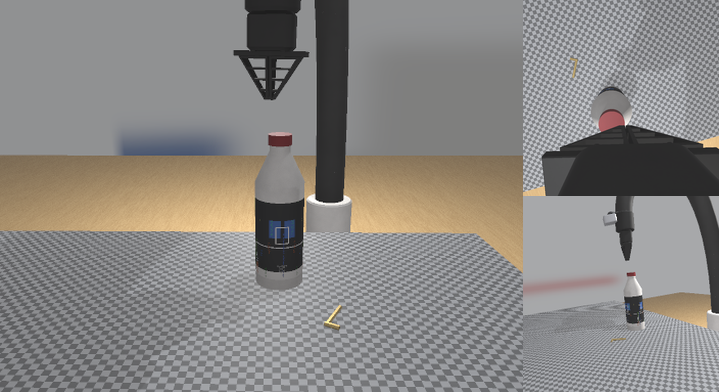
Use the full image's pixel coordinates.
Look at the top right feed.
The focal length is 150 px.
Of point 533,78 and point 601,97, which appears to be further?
point 533,78

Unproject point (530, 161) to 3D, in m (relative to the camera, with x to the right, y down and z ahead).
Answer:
(-0.231, 0.161, 0.369)

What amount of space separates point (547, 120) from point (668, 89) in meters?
0.309

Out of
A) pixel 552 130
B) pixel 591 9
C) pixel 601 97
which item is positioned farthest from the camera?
pixel 552 130

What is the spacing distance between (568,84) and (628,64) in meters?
0.151

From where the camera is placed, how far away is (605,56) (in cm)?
34.6

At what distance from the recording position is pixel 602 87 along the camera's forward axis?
35.6 centimetres

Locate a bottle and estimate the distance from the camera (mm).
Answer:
(610, 114), 165 mm

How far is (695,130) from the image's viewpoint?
38.8 cm

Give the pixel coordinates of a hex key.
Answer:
[575,66]

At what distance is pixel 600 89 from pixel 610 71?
50 millimetres

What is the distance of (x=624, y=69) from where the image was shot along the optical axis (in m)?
0.353

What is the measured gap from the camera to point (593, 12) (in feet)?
1.087

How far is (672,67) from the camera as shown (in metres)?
0.361

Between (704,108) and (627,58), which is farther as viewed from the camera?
(704,108)

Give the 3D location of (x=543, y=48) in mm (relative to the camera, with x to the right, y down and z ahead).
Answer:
(-179, -113, 335)

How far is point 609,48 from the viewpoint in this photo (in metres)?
0.344

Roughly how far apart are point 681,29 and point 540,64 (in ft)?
1.115

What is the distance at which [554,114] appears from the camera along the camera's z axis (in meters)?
0.357
